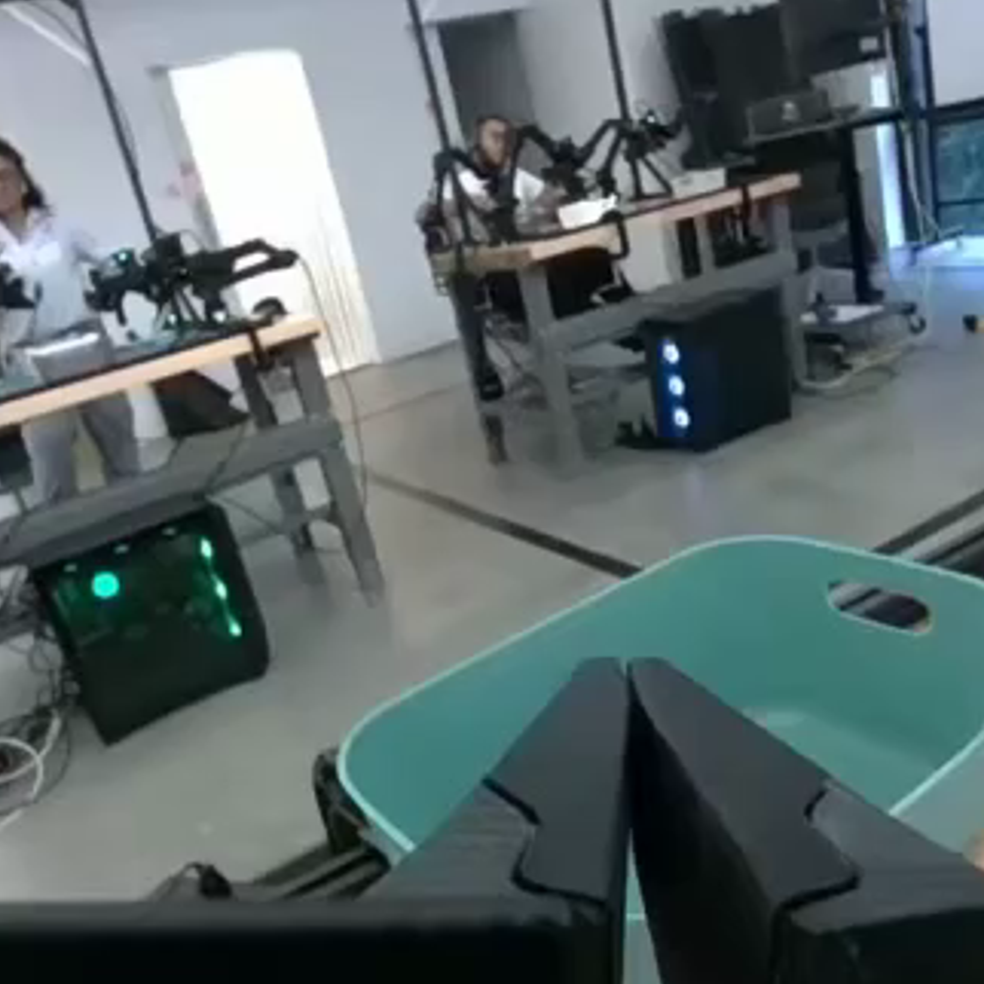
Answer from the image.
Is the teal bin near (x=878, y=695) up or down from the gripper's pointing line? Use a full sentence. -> In the gripper's frame, pointing straight at the teal bin near (x=878, y=695) requires the gripper to move down.
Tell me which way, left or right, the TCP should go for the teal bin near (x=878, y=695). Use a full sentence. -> To reach the teal bin, the hand has to go right.
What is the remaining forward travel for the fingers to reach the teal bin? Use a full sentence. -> Only counting the approach direction, the teal bin is forward of the fingertip plane by 9.5in.
